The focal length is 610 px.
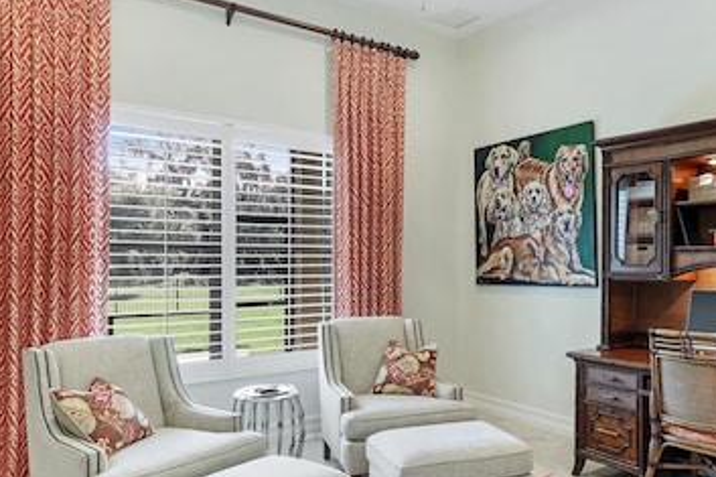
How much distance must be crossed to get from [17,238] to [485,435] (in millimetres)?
2782

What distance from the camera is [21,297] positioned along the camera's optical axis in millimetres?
3580

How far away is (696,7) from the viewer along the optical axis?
3832 mm

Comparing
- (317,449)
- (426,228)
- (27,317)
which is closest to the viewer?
(27,317)

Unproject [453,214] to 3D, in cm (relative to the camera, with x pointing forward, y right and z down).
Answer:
(560, 90, -22)

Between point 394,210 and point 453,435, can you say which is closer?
point 453,435

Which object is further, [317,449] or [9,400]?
[317,449]

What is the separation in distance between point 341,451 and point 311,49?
301 centimetres

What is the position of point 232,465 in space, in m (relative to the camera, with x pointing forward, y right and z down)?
(2.96, -0.60, 1.10)

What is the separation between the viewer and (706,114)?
3.75 m

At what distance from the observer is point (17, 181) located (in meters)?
3.58

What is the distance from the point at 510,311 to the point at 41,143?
3.60 metres

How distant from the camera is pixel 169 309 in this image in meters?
4.16

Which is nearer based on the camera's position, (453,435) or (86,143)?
(453,435)

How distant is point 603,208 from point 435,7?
7.29ft

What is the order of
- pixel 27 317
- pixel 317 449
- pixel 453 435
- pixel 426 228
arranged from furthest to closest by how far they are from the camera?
1. pixel 426 228
2. pixel 317 449
3. pixel 27 317
4. pixel 453 435

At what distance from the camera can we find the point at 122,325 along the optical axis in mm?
3966

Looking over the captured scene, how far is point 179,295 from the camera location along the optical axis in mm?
4206

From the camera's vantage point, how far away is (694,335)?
9.52 feet

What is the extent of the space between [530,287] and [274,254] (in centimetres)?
207

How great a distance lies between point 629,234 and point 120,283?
326cm

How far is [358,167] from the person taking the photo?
4889mm

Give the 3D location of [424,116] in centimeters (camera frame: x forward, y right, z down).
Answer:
(545, 62, -108)
